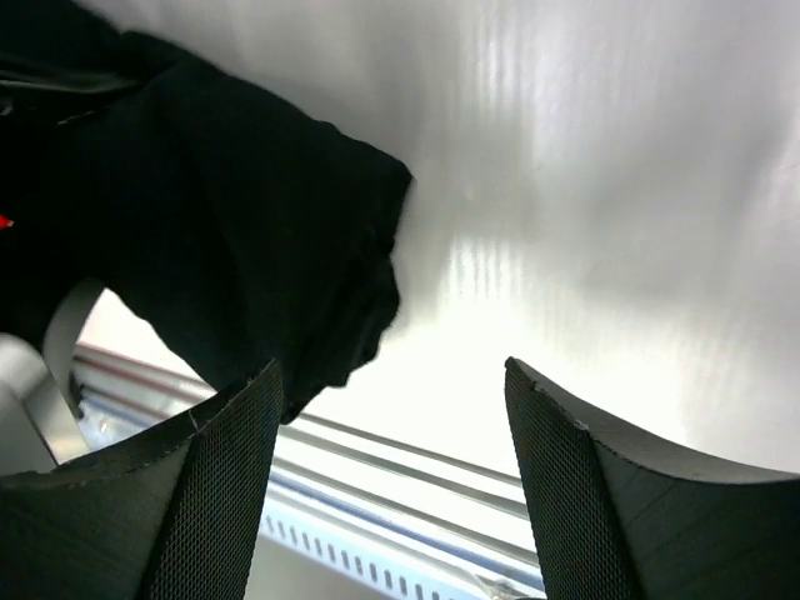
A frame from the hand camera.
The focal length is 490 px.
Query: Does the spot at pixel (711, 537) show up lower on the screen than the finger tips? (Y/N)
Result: Y
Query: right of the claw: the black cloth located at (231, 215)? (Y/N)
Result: N
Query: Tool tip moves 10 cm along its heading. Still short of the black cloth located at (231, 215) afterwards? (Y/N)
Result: N
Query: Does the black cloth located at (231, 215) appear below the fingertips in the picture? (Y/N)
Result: N
